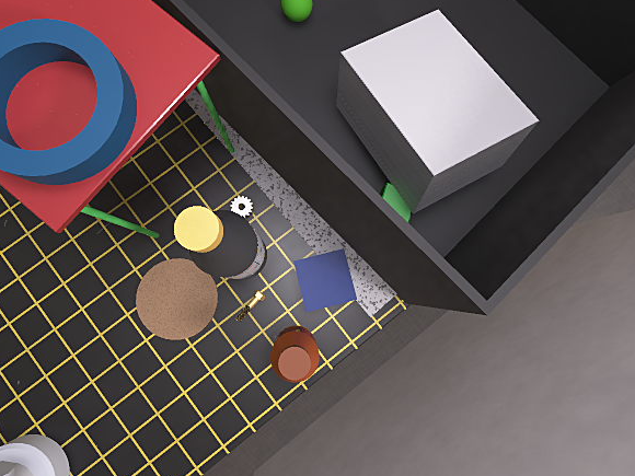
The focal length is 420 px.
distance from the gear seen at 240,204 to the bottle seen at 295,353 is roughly 200 mm
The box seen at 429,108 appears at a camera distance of 414 mm.
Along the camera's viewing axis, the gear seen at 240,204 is 500 mm out.
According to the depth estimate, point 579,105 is 547 mm from the camera.
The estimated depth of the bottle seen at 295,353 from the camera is 386 mm.
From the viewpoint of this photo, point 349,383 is 1299 mm away.
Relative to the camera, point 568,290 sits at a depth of 879 mm.
